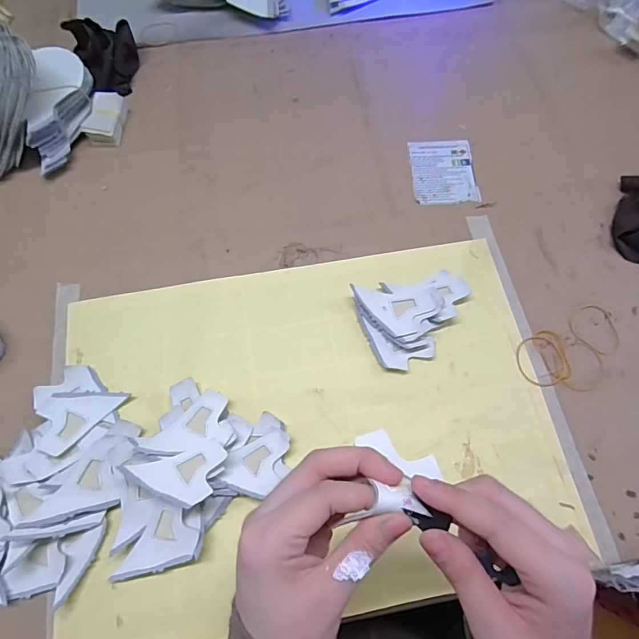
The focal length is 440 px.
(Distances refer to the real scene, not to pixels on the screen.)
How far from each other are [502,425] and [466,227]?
0.694 ft

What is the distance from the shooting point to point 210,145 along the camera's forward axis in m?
0.517

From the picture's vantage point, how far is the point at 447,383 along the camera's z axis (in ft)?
1.354

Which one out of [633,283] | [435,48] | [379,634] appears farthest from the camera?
[435,48]

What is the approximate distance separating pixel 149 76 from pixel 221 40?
11.0 cm

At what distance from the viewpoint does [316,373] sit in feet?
1.377

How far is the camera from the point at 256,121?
1.740ft

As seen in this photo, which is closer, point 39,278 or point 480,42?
point 39,278

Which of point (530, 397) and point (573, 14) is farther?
point (573, 14)

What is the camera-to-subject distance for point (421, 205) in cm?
48.9

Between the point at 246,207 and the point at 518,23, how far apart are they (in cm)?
46.5

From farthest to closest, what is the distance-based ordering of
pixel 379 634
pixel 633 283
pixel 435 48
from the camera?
pixel 435 48
pixel 633 283
pixel 379 634

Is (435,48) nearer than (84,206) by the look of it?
No

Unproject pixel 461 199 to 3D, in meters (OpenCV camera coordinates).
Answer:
(0.159, -0.134, 0.490)

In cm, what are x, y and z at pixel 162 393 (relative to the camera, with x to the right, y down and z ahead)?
(-14.8, 7.0, 41.3)

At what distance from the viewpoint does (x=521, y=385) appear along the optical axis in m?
0.411

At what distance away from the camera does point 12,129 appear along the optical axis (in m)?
0.462

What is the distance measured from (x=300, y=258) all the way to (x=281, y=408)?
159 millimetres

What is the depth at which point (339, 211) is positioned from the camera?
48.2cm

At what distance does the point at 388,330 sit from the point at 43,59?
1.613ft

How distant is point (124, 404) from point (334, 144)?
1.189 feet

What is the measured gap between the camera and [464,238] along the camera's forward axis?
0.472 meters

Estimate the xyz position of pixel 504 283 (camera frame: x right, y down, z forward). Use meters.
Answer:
(0.191, -0.037, 0.454)
